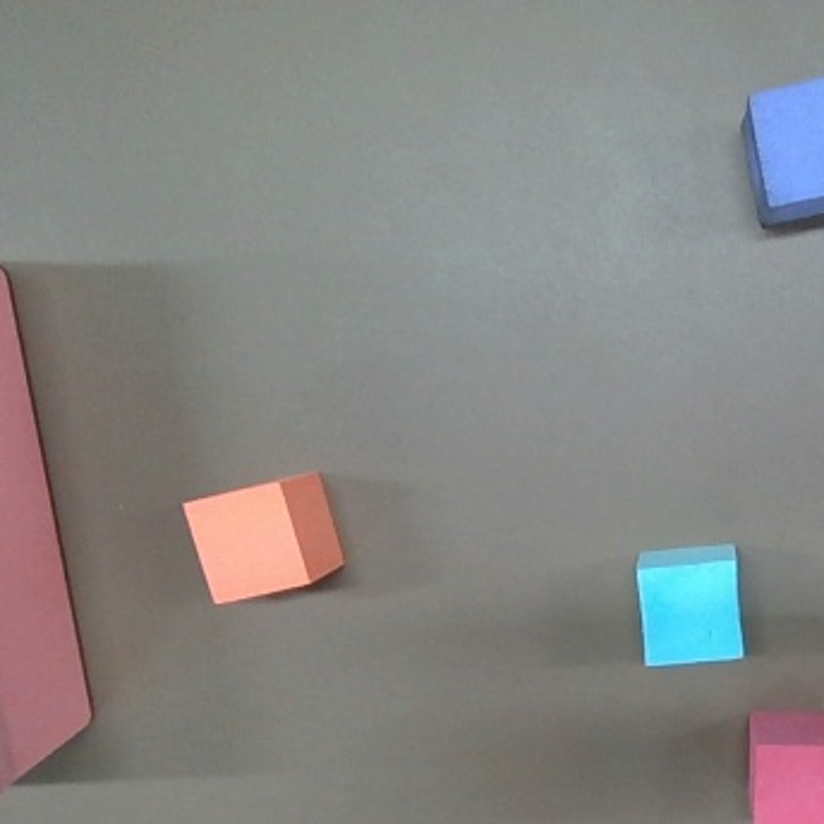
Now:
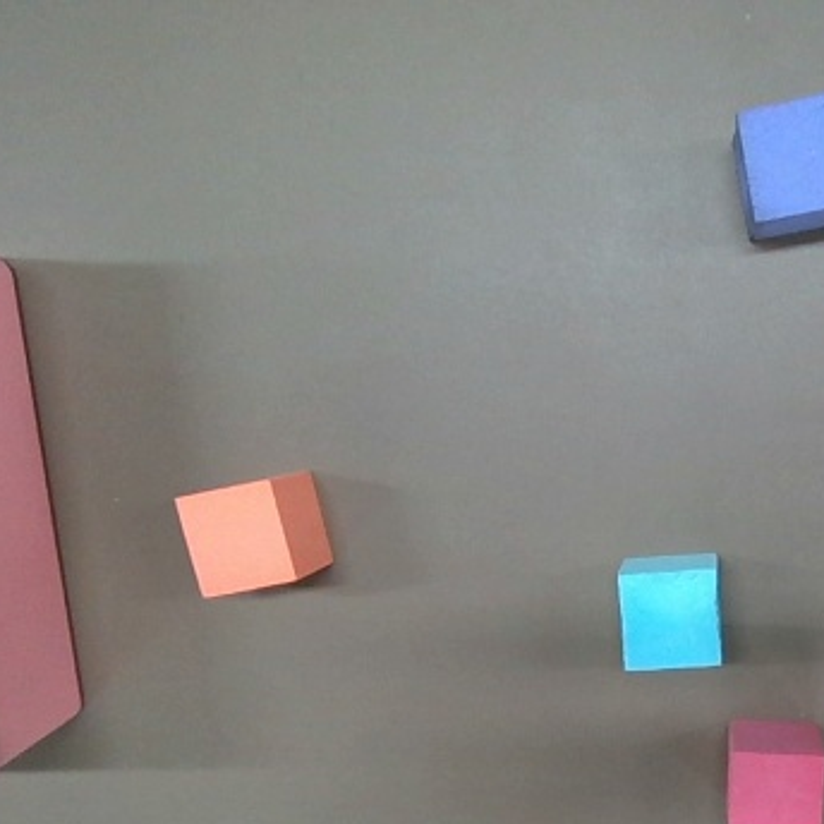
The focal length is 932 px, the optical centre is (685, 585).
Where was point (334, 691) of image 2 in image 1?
[349, 694]
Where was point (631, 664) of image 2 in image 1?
[652, 659]
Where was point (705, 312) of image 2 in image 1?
[717, 300]
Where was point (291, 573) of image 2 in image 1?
[303, 576]
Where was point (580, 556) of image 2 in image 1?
[596, 551]
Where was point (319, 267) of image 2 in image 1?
[323, 263]
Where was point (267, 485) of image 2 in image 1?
[276, 487]
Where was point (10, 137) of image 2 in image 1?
[0, 136]
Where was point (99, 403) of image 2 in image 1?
[100, 408]
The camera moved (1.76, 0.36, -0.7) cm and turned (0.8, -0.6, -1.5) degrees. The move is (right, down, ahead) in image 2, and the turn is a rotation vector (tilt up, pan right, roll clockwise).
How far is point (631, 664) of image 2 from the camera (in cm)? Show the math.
In image 1: (652, 659)
Lens distortion: small
Without the rotation = (652, 659) rotated by (-0.8, 0.6, 1.5) degrees = (660, 671)
Disparity in x = 660 - 631 = 29 px
Pixels from centre = 660 - 685 = -25 px
Depth = (focal length × move right - pixels from centre × move ahead) / disparity = (932 × 1.76 - (-25) × (-0.7)) / 29 = (1640.32 - 17.5) / 29 = 1622.82 / 29 = 56.0 cm
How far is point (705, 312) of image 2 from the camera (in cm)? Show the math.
In image 1: (717, 300)
Lens distortion: small
Without the rotation = (717, 300) rotated by (-0.8, 0.6, 1.5) degrees = (734, 315)
Disparity in x = 734 - 705 = 29 px
Pixels from centre = 734 - 685 = 49 px
Depth = (focal length × move right - pixels from centre × move ahead) / disparity = (932 × 1.76 - 49 × (-0.7)) / 29 = (1640.32 - (-34.3)) / 29 = 1674.62 / 29 = 57.7 cm
